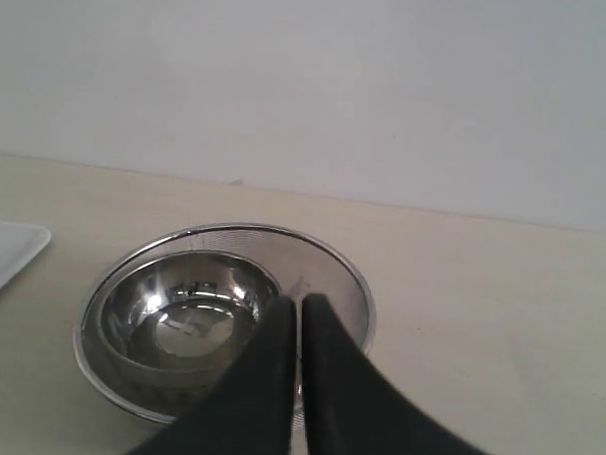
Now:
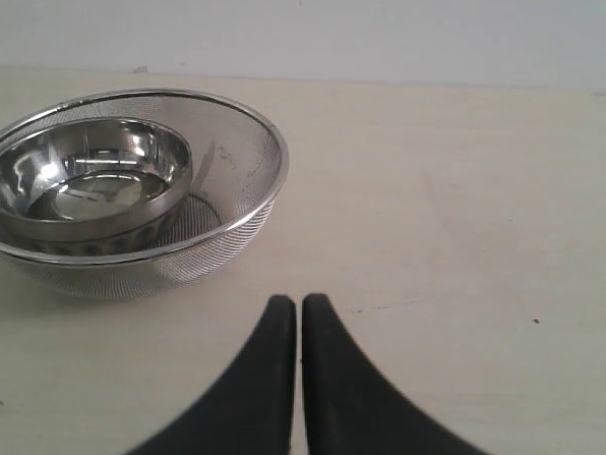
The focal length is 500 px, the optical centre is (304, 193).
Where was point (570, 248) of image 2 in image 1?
out of view
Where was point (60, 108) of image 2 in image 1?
[171, 237]
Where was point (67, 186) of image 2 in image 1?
[167, 315]
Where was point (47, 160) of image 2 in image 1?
[153, 289]
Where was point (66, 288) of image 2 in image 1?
hidden
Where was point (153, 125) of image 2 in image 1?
[248, 262]
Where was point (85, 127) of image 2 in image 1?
[190, 260]
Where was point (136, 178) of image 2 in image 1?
[229, 313]
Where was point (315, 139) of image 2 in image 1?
[398, 276]
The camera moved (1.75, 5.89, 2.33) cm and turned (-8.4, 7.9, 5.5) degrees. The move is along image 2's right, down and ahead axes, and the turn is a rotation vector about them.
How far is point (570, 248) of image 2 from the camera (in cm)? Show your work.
Match in image 1: out of view, so can't triangulate
Depth by eye ~ 39.9 cm
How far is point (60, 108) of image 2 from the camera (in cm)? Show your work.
Match in image 1: (171, 237)
Lens distortion: small
With the camera's turn undone = (171, 237) rotated by (8.4, -7.9, -5.5) degrees = (96, 180)
Parallax in y = 180 - 108 = 72 px
Pixels from centre = 180 - 193 = -13 px
Depth = (focal length * move down - pixels from centre * move ahead) / parallax = (500 * 5.89 - (-13) * 2.33) / 72 = (2945 - (-30.29)) / 72 = 2975.29 / 72 = 41.3 cm
